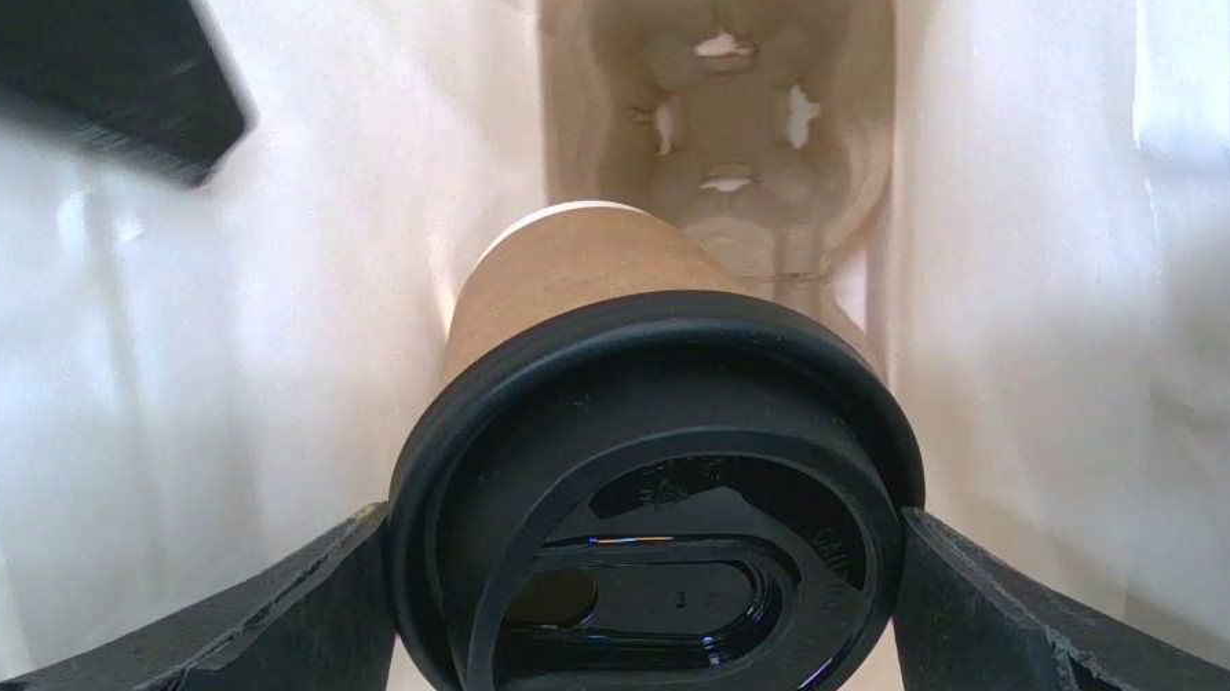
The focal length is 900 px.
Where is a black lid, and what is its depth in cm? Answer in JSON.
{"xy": [659, 475], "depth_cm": 11.9}
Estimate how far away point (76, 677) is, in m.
0.079
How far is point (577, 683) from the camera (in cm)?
13.4
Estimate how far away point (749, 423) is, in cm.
11.7
